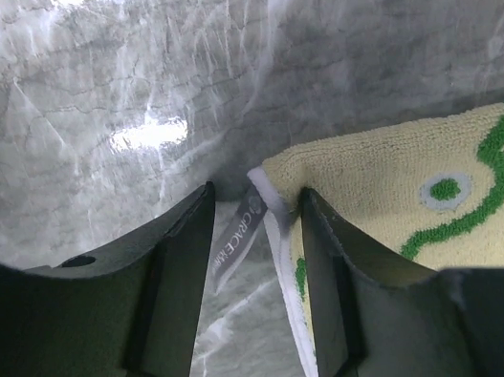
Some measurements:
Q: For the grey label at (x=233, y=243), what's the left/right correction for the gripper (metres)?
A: Roughly 0.011 m to the left for the grey label at (x=233, y=243).
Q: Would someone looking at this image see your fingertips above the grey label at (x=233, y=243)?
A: Yes.
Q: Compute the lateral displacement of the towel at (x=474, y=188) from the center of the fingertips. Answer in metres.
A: Roughly 0.086 m to the right for the towel at (x=474, y=188).
